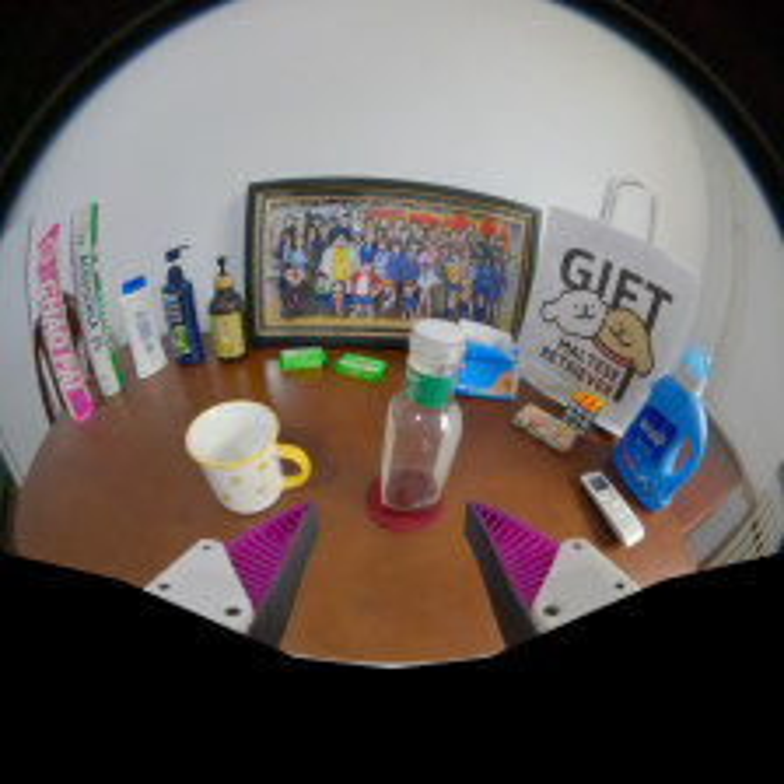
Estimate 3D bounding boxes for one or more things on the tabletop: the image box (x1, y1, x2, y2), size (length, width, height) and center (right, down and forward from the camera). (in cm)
- white mug: [186, 399, 312, 514]; [11.8, 9.5, 8.9]; [-15.3, 7.8, 29.0] cm

